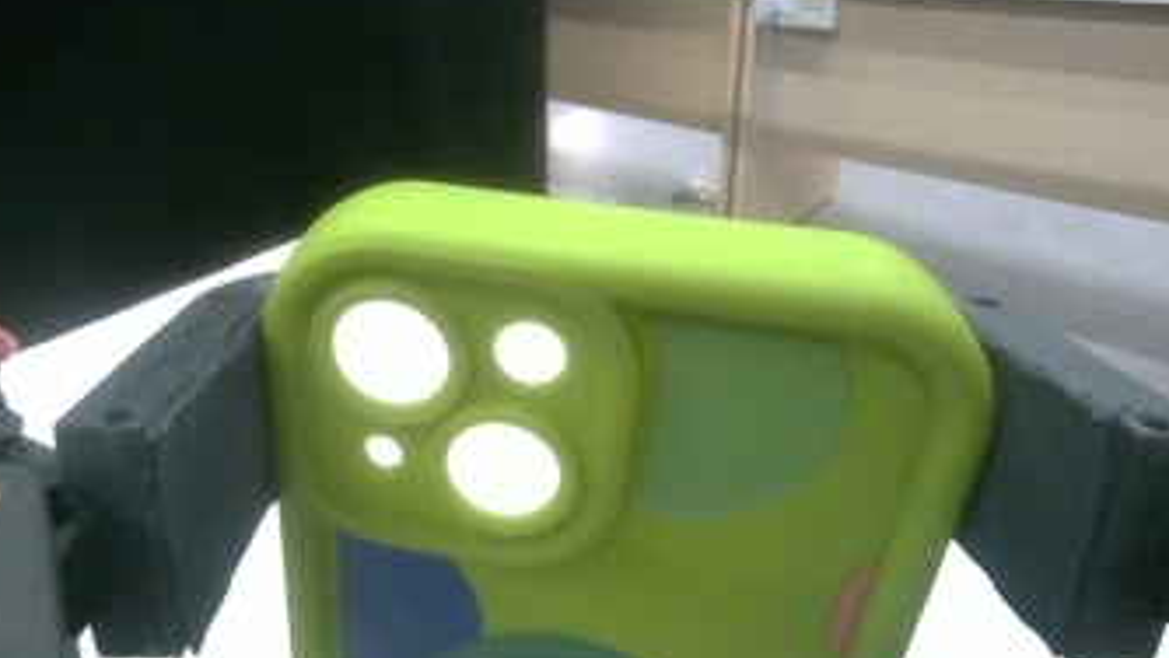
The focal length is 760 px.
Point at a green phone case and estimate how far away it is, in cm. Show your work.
Location: (635, 414)
Edge pixels: (274, 430), (988, 430)
Apparent size = 988 - 274 = 714 px
Physical size ≈ 7.7 cm
Depth = focal length × physical size / apparent size = 760 × 7.7 / 714 = 8.2 cm
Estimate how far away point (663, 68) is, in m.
1.792
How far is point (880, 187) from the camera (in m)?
2.235
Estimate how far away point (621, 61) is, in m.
1.864
